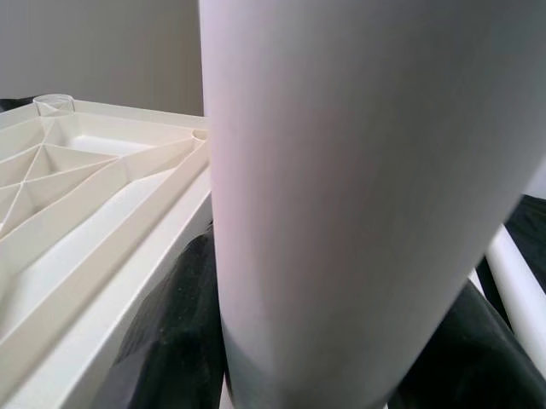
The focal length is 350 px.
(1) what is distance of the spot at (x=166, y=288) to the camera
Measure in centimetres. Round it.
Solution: 6 cm.
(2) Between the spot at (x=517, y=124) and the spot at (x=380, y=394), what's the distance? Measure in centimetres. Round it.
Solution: 5 cm.
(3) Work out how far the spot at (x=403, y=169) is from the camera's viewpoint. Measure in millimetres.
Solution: 48 mm.
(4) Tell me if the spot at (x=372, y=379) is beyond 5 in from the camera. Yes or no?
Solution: No.
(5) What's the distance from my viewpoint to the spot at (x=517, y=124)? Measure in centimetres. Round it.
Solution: 5 cm.
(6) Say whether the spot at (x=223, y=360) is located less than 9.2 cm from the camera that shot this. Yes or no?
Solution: Yes.
